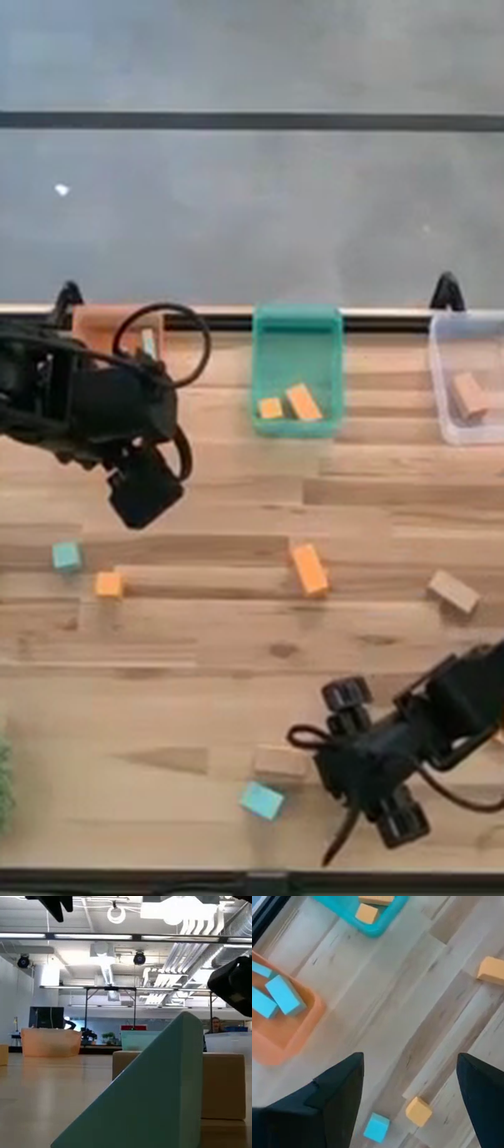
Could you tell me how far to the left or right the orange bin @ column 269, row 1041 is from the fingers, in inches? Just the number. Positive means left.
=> 8.8
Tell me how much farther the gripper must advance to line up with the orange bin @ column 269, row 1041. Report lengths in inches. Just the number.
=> 10.1
